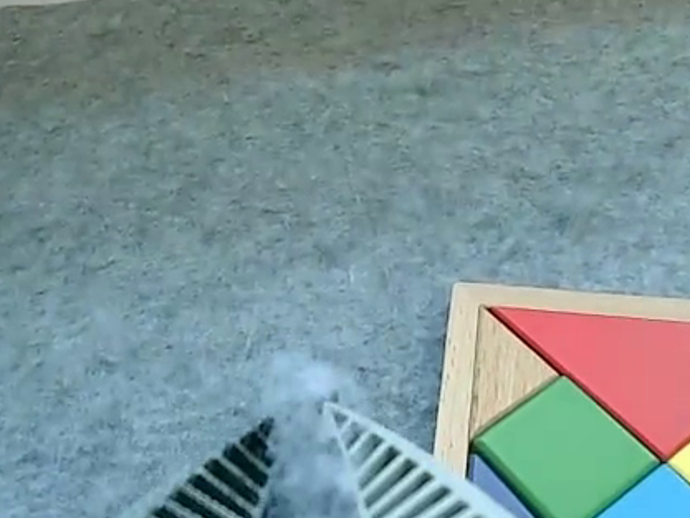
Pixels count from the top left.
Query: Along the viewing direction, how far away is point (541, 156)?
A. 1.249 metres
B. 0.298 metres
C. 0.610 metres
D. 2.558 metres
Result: B
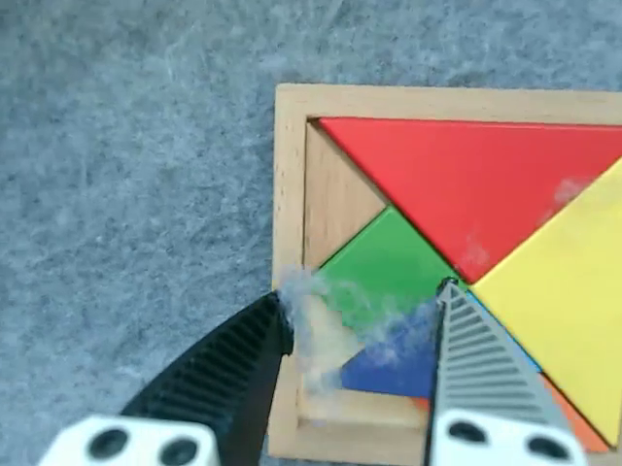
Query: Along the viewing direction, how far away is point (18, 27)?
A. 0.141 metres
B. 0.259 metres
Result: A
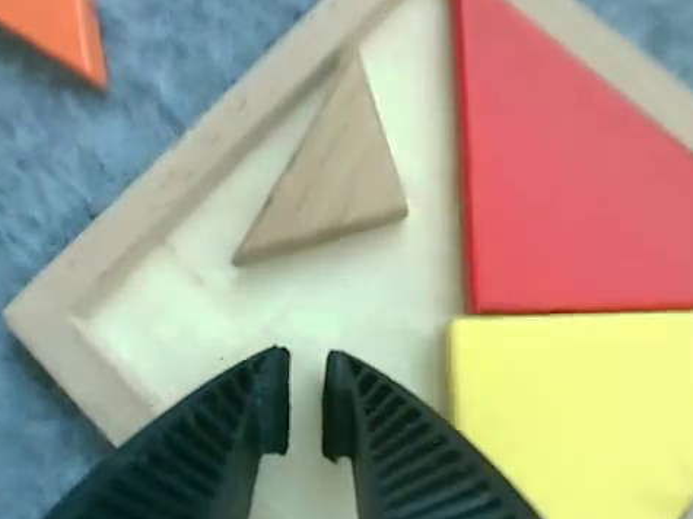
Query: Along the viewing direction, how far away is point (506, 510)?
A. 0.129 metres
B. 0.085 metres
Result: B
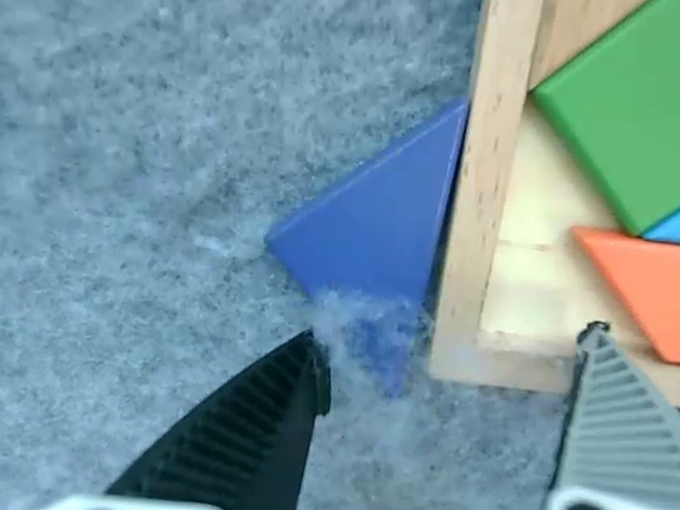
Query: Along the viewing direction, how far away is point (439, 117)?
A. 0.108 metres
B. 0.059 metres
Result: A
